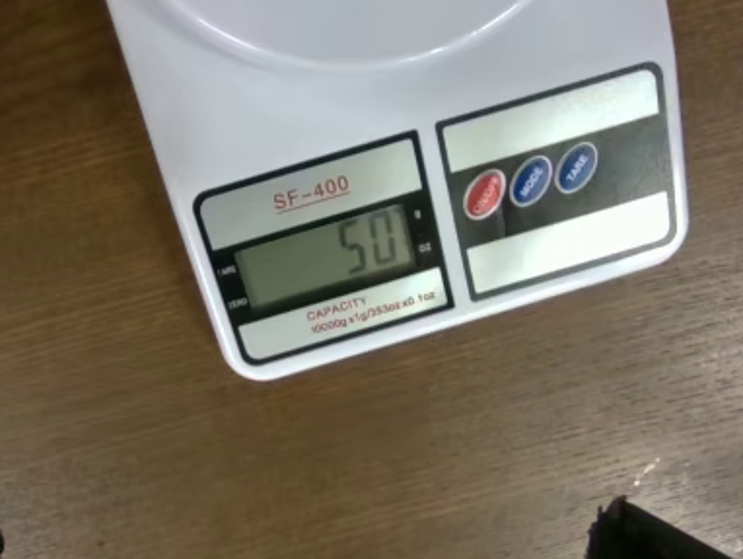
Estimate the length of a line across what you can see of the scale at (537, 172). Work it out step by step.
Real span ≈ 15.3 cm
Opposite edges: (163, 175), (669, 26)
Span in pixels = sqrt((669 - 163)^2 + (175 - 26)^2) = 527 px
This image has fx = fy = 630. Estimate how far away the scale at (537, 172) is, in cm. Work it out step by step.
Depth = focal length * real span / span in pixels = 630 * 15.3 / 527 = 18.3 cm
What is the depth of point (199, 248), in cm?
18.7
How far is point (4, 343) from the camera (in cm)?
20.9
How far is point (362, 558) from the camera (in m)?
0.229
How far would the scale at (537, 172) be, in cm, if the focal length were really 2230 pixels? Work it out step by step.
Depth = focal length * real span / span in pixels = 2230 * 15.3 / 527 = 64.7 cm
